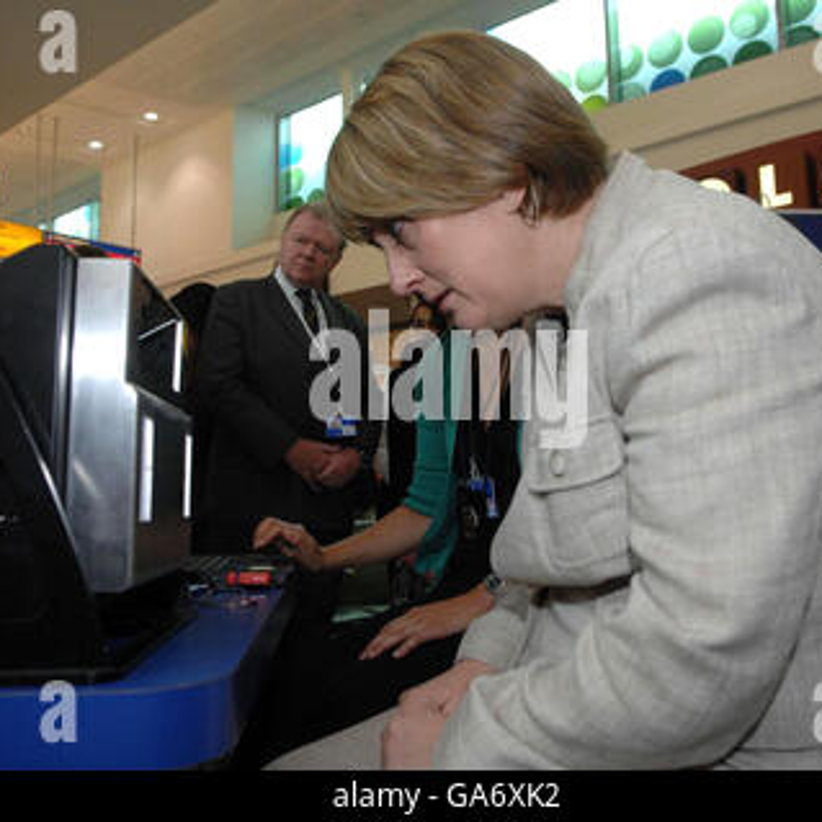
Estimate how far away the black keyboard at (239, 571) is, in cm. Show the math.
Edges: (187, 571), (293, 571)
True size ≈ 17.3 cm
Apparent size = 293 - 187 = 106 px
Focal length ≈ 760 px
Depth = focal length × true size / apparent size = 760 × 17.3 / 106 = 124.0 cm
